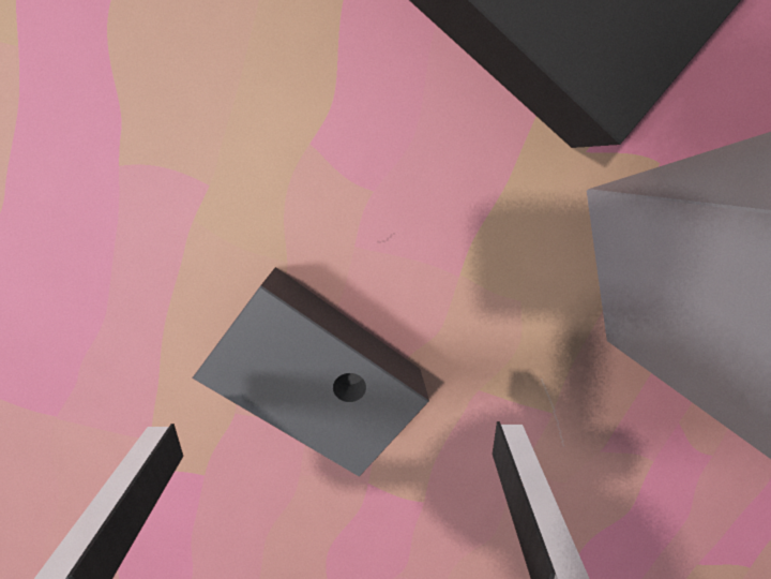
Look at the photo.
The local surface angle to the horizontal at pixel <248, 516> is 0°.
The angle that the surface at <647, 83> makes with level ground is 0°.
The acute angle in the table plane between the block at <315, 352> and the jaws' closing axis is 39°.
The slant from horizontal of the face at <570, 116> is 90°.
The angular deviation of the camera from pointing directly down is 18°.
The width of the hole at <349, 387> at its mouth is 1 centimetre.
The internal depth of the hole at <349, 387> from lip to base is 1 centimetre.
